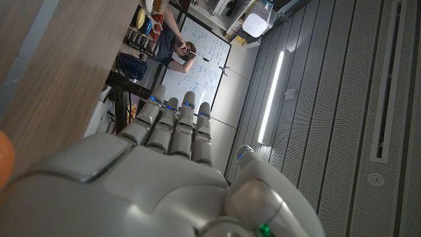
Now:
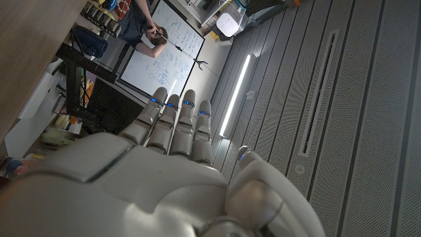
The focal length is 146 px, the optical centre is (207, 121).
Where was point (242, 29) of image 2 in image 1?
[271, 26]
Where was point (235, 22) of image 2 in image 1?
[263, 21]
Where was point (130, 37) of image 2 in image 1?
[162, 57]
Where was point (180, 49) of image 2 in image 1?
[207, 60]
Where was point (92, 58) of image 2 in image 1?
[135, 81]
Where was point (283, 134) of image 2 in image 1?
[341, 136]
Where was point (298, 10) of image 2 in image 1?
out of view
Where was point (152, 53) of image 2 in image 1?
[183, 69]
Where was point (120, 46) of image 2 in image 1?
[154, 67]
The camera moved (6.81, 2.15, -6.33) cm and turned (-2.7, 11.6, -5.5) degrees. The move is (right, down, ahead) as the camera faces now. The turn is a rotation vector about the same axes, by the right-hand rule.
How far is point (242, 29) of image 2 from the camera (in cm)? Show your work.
Same point in image 1: (271, 26)
Lens distortion: small, but non-square pixels can throw off triangulation
Depth: about 237.9 cm
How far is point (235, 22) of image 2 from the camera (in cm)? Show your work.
Same point in image 1: (263, 21)
Lens distortion: small, but non-square pixels can throw off triangulation
Depth: about 201.4 cm
